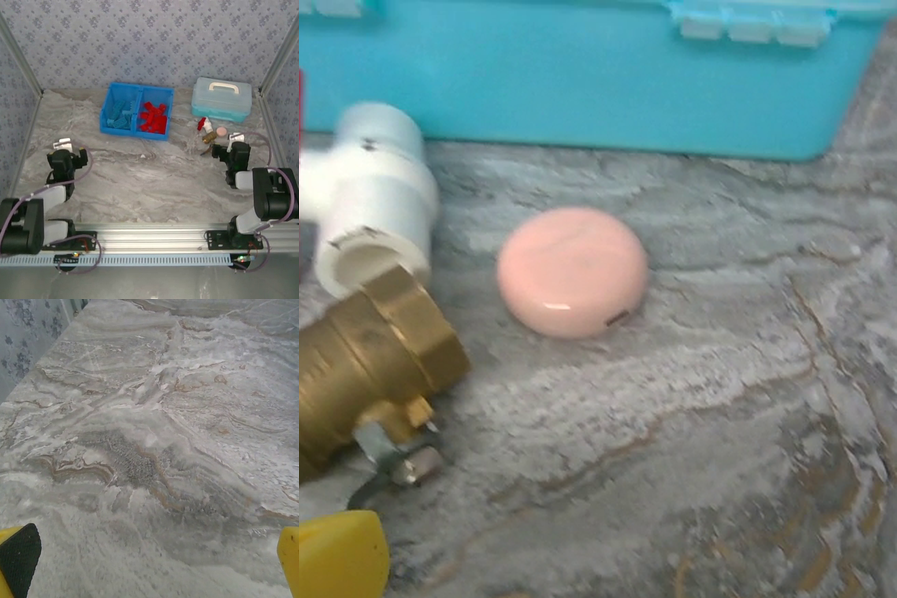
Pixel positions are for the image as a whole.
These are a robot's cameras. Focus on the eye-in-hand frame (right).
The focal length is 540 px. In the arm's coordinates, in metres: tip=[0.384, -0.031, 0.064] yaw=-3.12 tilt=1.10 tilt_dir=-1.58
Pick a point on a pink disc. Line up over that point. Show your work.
Pink disc: at (573, 271)
Going straight down, the gripper lands at: (640, 593)
Error right in the picture ≈ -0.021 m
Error up in the picture ≈ 0.086 m
Picture right, in the arm's axes = (cos(yaw), sin(yaw)) = (cos(-3.12), sin(-3.12)) = (-1.000, -0.022)
Picture up, in the arm's axes = (-sin(yaw), cos(yaw)) = (0.022, -1.000)
Move = error right × picture right + error up × picture up = -0.021 × (-1.000, -0.022) + 0.086 × (0.022, -1.000) = (0.023, -0.086) m
Target = tip + move = (0.384, -0.031) + (0.023, -0.086) = (0.407, -0.117) m
Distance to move = √(0.023² + (-0.086)²) = 0.089 m
Lined up to begin with (within 0.02 m)? 0.089 ≥ 0.02, so no
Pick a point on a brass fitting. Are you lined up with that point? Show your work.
Brass fitting: at (326, 377)
Going straight down, the gripper lands at: (640, 593)
Error right in the picture ≈ -0.078 m
Error up in the picture ≈ 0.042 m
Picture right, in the arm's axes = (cos(yaw), sin(yaw)) = (cos(-3.12), sin(-3.12)) = (-1.000, -0.022)
Picture up, in the arm's axes = (-sin(yaw), cos(yaw)) = (0.022, -1.000)
Move = error right × picture right + error up × picture up = -0.078 × (-1.000, -0.022) + 0.042 × (0.022, -1.000) = (0.079, -0.040) m
Target = tip + move = (0.384, -0.031) + (0.079, -0.040) = (0.463, -0.071) m
Distance to move = √(0.079² + (-0.040)²) = 0.089 m
Lined up (within 0.02 m)? 0.089 ≥ 0.02, so no
